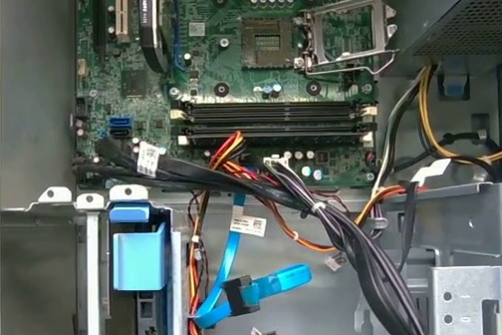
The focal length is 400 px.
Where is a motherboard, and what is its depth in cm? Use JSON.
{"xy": [195, 56], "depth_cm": 32.5}
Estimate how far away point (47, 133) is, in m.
0.267
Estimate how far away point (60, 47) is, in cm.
29.4
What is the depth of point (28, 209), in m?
0.183
